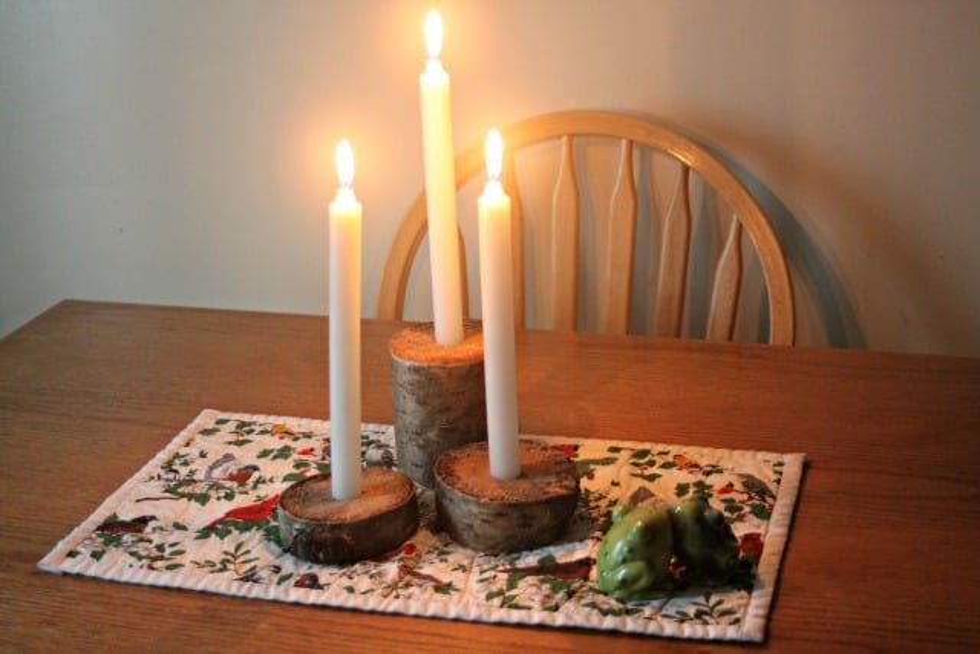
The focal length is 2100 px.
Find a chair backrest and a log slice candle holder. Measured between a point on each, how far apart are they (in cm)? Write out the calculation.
Chair backrest: at (619, 230), depth ≈ 213.9 cm
Log slice candle holder: at (435, 395), depth ≈ 152.7 cm
Gap in the image plane ≈ 22.7 cm
Depth gap = 213.9 - 152.7 = 61.2 cm
Straight-line distance = √(gap in the image plane² + depth gap²) = √(22.7² + 61.2²) = 65.3 cm
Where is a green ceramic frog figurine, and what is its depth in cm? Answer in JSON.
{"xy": [665, 549], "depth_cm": 140.7}
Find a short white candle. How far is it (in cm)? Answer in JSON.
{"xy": [345, 331], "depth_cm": 144.5}
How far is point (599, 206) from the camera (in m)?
2.24
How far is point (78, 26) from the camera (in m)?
2.41
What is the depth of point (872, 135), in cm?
212.9
